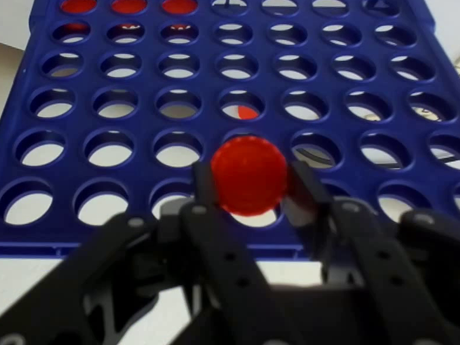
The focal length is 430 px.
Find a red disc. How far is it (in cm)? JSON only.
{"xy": [247, 176], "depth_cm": 16.9}
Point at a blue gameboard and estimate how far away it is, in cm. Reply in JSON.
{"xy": [206, 50], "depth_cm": 26.6}
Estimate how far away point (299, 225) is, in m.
0.153
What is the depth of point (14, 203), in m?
0.205
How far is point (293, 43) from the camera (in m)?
0.288
